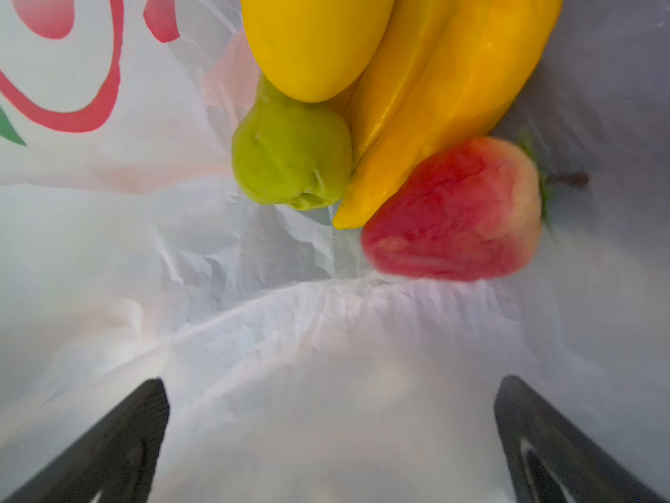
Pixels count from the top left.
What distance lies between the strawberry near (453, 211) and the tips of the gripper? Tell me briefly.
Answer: 73 mm in a straight line.
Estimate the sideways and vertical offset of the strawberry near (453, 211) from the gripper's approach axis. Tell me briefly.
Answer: The gripper should go 47 mm right and 31 mm up.
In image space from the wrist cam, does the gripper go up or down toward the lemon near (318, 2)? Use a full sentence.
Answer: It has to go up to point at the lemon near (318, 2).
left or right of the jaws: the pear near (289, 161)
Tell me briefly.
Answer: left
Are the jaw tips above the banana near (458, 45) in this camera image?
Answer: No.
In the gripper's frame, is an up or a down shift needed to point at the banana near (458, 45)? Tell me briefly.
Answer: The gripper should go up.
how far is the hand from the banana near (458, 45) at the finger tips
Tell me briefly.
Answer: My estimate: 118 mm.
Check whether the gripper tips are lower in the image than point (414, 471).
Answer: No.
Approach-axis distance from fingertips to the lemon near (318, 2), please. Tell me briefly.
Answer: Around 79 mm to go.
